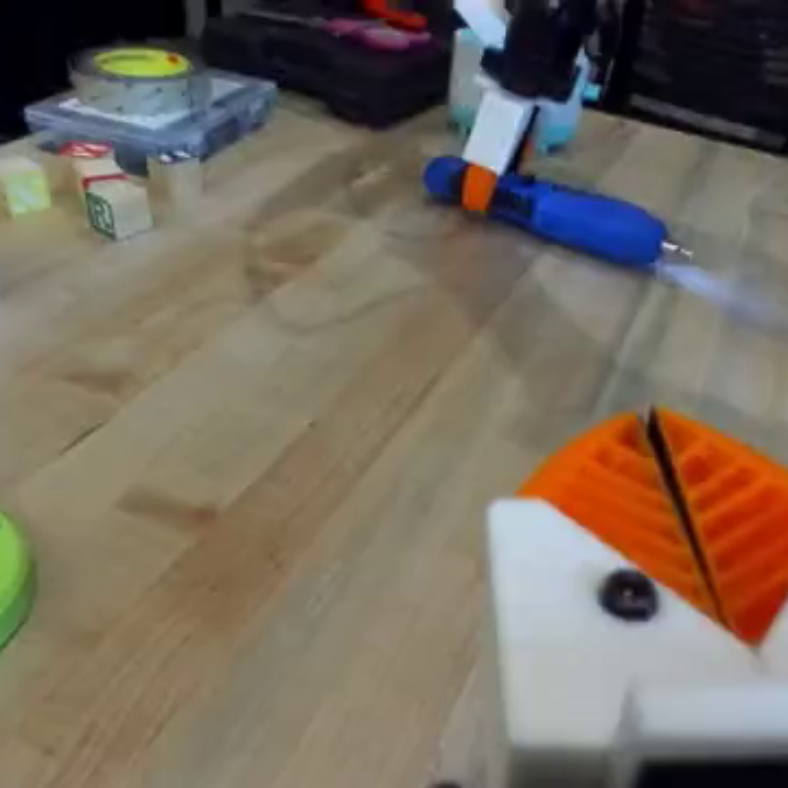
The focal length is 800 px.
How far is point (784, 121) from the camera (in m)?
1.731
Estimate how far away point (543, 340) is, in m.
0.527
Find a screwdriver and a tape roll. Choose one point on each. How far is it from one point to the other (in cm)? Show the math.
Screwdriver: at (589, 222), depth ≈ 60.7 cm
Tape roll: at (134, 79), depth ≈ 65.2 cm
Gap in the image plane ≈ 38.6 cm
Depth gap = 65.2 − 60.7 = 4.5 cm
Total distance = √(gap in the image plane² + depth gap²) = √(38.6² + 4.5²) = 38.9 cm
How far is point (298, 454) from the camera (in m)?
0.412
